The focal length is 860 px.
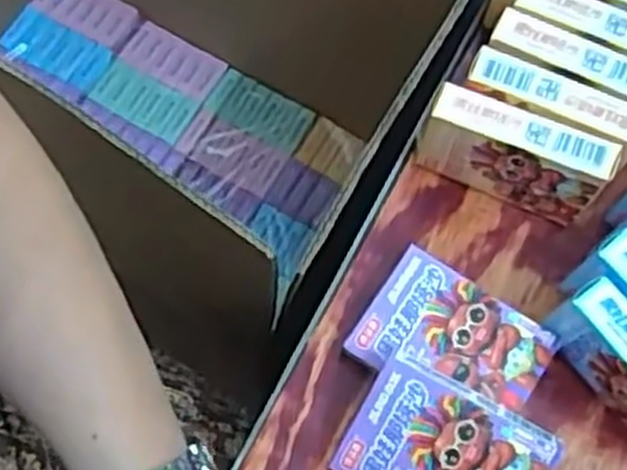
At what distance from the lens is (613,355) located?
0.410 metres

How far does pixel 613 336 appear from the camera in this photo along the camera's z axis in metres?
0.407

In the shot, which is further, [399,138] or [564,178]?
[399,138]

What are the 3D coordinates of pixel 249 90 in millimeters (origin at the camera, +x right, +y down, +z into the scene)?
(-81, -184, 1103)

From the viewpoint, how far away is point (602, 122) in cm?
44.1

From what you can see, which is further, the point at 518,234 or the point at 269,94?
the point at 269,94

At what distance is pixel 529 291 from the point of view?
19.10 inches

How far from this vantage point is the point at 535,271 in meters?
0.487

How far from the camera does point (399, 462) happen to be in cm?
41.8

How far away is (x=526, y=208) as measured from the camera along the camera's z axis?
486mm

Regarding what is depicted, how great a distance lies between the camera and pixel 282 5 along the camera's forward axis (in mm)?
948

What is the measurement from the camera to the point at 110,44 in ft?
3.638

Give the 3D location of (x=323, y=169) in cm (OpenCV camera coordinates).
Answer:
(1.2, -8.0, 106.9)

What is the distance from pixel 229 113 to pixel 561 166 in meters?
0.713

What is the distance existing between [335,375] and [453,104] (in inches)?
6.15

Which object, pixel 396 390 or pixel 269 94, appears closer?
pixel 396 390

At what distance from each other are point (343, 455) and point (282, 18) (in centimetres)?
64.7

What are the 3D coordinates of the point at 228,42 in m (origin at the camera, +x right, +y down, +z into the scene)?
(-0.106, -0.239, 1.076)

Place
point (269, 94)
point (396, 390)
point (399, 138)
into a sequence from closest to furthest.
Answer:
point (396, 390), point (399, 138), point (269, 94)

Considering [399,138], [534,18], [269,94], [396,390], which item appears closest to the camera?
[396,390]

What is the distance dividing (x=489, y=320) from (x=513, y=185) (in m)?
0.077

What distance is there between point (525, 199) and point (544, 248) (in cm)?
3.3

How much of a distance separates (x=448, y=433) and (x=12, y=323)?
207mm
